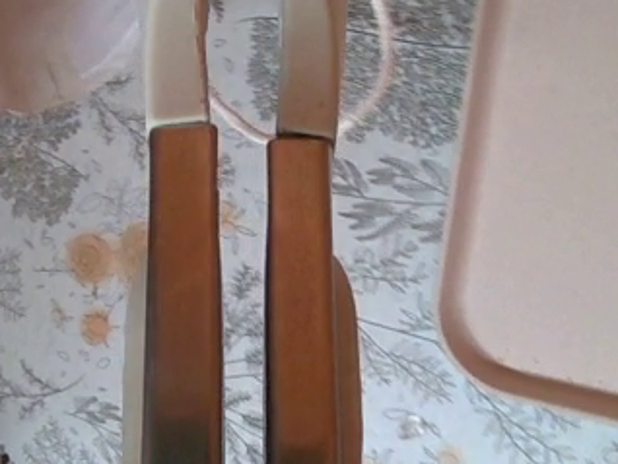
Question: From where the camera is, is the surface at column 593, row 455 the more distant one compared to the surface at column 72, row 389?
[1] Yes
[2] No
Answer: 2

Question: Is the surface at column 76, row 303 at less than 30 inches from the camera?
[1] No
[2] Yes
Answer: 2

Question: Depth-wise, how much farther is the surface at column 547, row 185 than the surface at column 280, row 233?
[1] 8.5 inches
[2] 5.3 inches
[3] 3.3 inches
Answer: 1

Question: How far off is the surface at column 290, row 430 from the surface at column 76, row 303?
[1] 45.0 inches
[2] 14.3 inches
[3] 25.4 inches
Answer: 2

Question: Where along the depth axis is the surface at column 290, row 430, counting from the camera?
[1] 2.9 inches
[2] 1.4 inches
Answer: 1

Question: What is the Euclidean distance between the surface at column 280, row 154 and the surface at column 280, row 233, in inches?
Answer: 0.4 inches

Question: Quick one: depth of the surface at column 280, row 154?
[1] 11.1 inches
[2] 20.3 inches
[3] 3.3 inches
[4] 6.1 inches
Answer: 3

